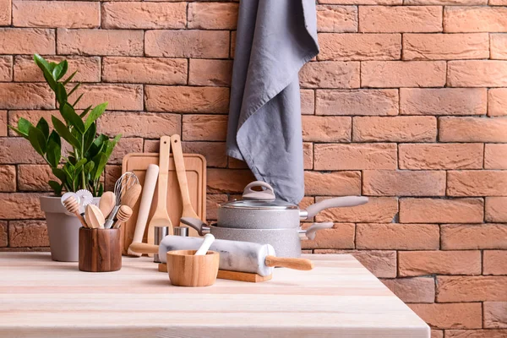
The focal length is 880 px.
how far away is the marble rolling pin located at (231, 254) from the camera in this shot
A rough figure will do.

2.1 meters

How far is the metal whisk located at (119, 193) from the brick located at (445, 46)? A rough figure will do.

1.0 meters

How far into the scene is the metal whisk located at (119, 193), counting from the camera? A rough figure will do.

2.5 meters

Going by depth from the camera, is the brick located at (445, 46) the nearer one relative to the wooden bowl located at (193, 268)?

no

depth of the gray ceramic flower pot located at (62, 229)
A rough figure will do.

2.3 meters

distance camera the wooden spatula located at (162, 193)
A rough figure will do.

2.5 meters

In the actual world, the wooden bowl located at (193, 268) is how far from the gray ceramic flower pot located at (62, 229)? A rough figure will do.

0.5 meters

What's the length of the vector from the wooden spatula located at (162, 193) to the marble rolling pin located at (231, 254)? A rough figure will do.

0.5 meters

